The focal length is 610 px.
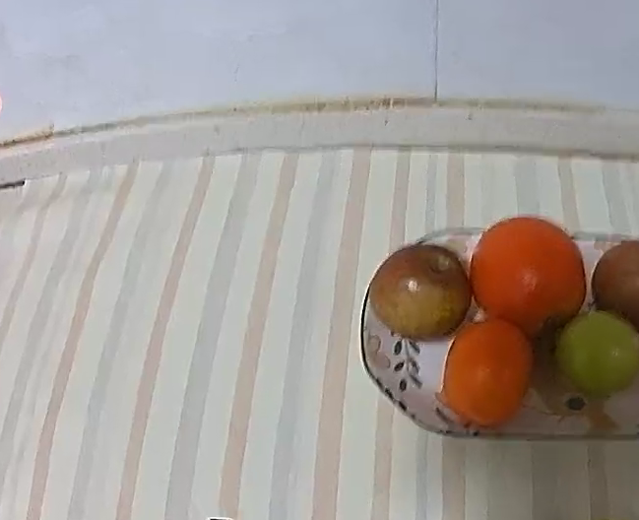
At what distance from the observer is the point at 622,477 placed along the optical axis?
13.07 inches

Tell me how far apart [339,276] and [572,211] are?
0.647ft

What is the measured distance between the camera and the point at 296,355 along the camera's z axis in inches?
16.71

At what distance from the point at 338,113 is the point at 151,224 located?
0.19 m

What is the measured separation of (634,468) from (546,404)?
74 mm

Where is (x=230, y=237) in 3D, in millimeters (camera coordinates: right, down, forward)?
(-74, -19, 498)

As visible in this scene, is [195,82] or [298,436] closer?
[298,436]

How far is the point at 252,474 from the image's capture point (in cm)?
37.8

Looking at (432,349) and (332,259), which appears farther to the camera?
(332,259)

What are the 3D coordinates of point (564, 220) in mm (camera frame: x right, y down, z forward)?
(195, -36, 457)

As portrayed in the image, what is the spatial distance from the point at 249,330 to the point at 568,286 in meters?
0.23

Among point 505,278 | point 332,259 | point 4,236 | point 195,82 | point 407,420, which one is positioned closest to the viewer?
point 505,278

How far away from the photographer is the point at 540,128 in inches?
19.00

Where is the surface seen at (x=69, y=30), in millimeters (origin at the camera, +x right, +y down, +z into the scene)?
(-220, -200, 461)

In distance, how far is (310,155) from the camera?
0.54 m

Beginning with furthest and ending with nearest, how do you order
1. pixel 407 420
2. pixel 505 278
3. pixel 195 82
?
pixel 195 82, pixel 407 420, pixel 505 278

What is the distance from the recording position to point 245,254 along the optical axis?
1.589 ft

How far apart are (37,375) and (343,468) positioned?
267mm

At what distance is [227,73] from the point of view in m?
0.50

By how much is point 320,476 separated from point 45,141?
0.43 metres

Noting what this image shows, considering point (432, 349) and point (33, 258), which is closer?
point (432, 349)

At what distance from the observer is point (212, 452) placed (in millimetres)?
392

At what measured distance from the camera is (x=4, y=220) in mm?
568
